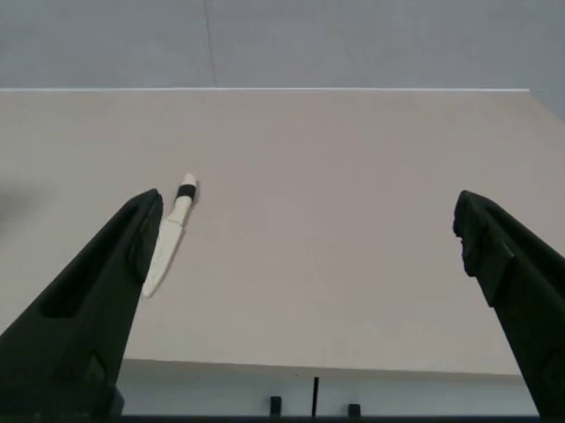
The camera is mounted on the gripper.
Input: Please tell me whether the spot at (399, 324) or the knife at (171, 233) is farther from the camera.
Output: The more distant is the knife at (171, 233).
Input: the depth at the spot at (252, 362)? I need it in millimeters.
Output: I'd estimate 316 mm.
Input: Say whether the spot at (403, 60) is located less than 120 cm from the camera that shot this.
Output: yep
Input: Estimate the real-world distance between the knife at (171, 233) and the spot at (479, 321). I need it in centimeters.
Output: Straight line: 31.1 cm.
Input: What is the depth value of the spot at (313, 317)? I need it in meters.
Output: Depth: 0.343 m.
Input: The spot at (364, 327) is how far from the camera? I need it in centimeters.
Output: Around 33.6 cm.
